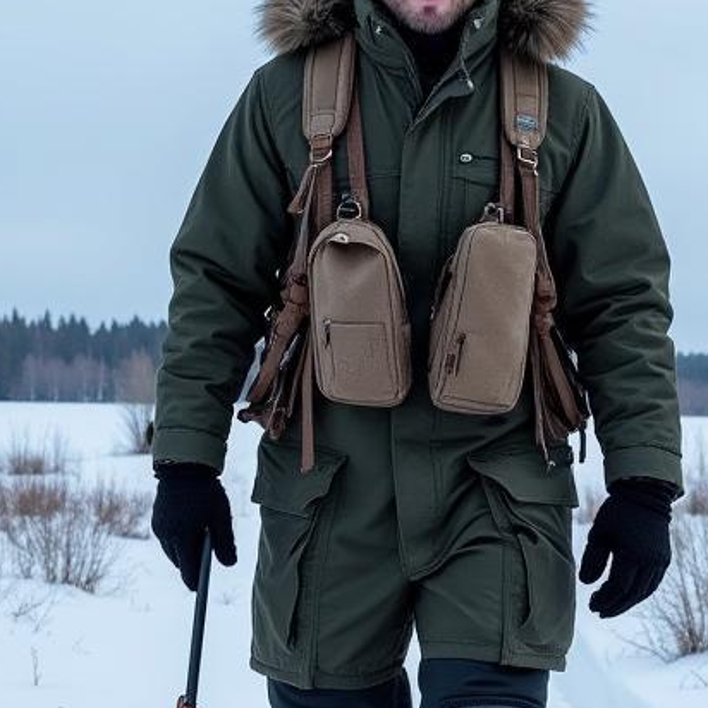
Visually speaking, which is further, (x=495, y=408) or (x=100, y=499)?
(x=100, y=499)

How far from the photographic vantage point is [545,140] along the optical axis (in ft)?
7.79

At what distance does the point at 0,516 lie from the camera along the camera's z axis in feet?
35.5

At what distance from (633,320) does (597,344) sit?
0.27 feet

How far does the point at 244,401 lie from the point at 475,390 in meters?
0.56

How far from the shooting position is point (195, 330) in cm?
248

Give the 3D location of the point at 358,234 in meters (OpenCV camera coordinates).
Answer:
(0.01, -0.21, 2.21)

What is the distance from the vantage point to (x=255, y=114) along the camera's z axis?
2.51 meters

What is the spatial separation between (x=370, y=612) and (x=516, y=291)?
0.66 meters

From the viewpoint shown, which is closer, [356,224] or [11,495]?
[356,224]

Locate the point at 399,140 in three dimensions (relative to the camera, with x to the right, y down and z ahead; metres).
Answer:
(0.09, -0.40, 2.37)

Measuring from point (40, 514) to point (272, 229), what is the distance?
8.29m

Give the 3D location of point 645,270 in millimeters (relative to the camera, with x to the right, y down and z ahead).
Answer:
(568, -162, 2385)

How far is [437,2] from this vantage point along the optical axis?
2.41 metres

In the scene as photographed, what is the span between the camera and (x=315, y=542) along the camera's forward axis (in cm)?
231

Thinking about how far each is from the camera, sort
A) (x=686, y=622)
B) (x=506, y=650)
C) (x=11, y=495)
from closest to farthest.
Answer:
(x=506, y=650) → (x=686, y=622) → (x=11, y=495)

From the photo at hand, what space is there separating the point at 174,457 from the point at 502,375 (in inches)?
27.5

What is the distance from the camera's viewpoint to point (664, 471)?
2285 mm

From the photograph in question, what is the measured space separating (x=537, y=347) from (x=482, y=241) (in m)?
0.26

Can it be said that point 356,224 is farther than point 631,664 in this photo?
No

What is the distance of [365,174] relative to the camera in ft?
7.73

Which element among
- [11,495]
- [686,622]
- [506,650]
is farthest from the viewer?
[11,495]

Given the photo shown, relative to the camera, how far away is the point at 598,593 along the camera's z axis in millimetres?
2284
